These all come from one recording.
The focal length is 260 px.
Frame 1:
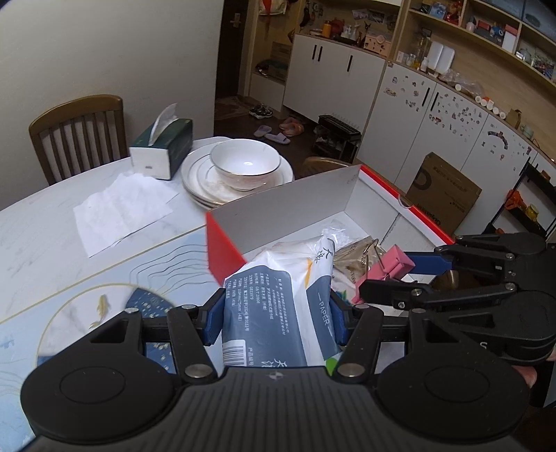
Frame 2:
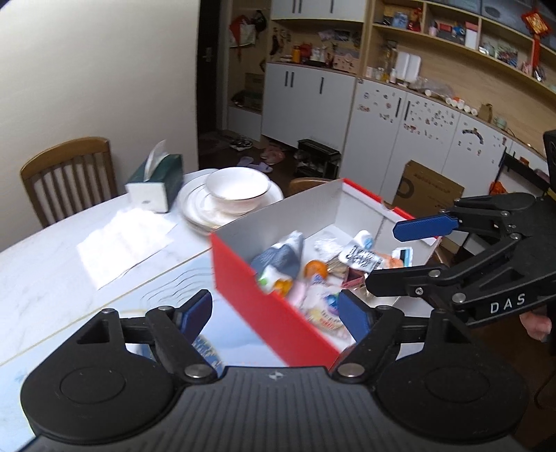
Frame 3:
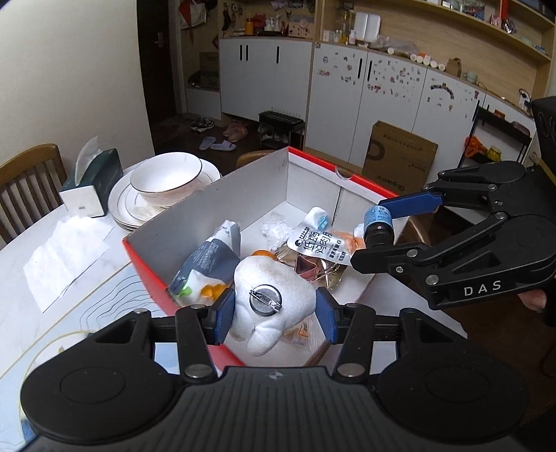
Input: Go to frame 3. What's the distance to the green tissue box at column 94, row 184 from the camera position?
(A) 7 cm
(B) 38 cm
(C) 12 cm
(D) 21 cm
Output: B
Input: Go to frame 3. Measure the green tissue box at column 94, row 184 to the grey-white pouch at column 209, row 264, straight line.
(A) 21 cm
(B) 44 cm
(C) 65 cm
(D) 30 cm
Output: D
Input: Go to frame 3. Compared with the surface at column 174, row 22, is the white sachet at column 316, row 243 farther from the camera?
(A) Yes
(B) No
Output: B
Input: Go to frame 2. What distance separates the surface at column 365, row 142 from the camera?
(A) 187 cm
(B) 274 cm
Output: A
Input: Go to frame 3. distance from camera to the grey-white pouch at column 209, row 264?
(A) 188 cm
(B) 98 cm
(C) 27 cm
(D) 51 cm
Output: C
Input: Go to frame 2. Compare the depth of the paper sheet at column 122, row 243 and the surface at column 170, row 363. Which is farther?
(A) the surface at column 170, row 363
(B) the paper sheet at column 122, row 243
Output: B
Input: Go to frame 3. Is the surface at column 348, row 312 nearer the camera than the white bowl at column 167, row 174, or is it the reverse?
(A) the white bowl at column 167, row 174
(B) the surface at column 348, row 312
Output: B
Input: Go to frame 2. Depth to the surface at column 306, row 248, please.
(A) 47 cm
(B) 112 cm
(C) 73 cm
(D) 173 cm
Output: A
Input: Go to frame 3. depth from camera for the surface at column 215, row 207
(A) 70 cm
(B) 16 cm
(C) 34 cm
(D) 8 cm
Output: C
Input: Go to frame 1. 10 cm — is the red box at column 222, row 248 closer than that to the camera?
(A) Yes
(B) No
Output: B
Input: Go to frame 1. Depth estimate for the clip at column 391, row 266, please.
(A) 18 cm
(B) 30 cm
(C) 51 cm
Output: A
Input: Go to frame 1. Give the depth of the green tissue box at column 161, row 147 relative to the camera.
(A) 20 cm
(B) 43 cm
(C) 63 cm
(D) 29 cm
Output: B
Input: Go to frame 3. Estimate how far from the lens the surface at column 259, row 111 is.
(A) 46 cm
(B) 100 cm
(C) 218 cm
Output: C
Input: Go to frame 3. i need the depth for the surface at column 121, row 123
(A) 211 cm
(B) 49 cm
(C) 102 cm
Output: C
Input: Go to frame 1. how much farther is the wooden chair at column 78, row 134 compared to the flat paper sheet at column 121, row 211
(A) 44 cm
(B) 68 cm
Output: A
